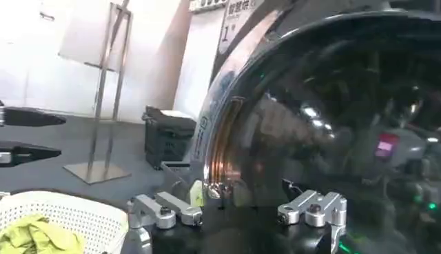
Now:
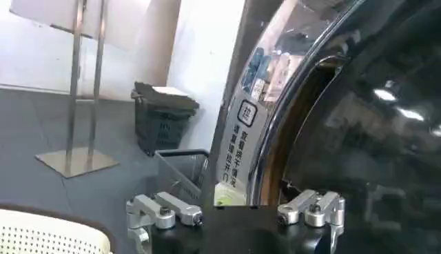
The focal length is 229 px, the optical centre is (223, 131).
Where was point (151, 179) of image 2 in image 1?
[156, 187]
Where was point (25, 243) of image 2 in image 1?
[69, 218]
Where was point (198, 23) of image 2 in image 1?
[200, 57]
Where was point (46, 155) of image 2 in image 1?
[72, 166]
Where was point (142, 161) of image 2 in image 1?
[150, 173]
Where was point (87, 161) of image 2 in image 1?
[104, 172]
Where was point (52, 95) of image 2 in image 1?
[72, 117]
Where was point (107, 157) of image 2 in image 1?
[120, 169]
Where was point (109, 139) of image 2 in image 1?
[122, 155]
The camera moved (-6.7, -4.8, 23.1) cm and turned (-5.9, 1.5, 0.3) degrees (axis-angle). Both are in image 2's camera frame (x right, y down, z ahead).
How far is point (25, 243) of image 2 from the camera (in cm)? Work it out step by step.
Same point in image 1: (69, 218)
Lens distortion: small
Corrected for the turn = (69, 218) rotated by (5.9, -1.5, -0.3) degrees = (66, 194)
Parallax in y = 194 - 243 = -49 px
Pixels from centre = 194 - 131 = 63 px
Depth = (focal length · move down - pixels from centre · move ahead) / parallax = (229 · (-4.8) - 63 · 23.1) / (-49) = (-1099.2 - 1455.3) / (-49) = -2554.5 / (-49) = 52.1 cm
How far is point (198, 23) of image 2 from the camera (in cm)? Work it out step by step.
Same point in image 1: (200, 57)
Lens distortion: small
Corrected for the turn = (200, 57) rotated by (5.9, -1.5, -0.3) degrees = (192, 30)
Parallax in y = 30 - 23 = 7 px, too small to triangulate
Estimated depth ≈ 167.7 cm
